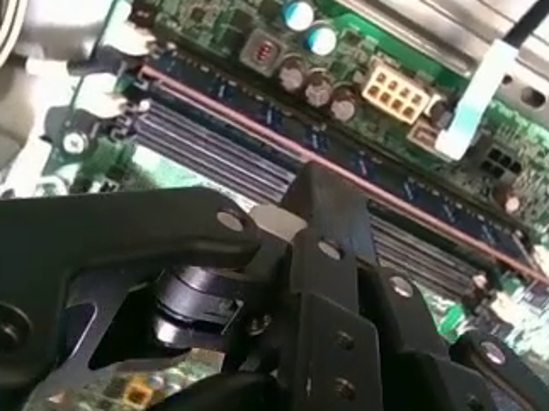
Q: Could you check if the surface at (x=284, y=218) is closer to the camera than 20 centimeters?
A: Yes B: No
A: A
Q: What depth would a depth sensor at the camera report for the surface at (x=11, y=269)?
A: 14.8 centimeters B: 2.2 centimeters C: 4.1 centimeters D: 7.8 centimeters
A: D
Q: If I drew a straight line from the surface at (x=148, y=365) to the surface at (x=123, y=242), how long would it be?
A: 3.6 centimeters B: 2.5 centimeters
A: B
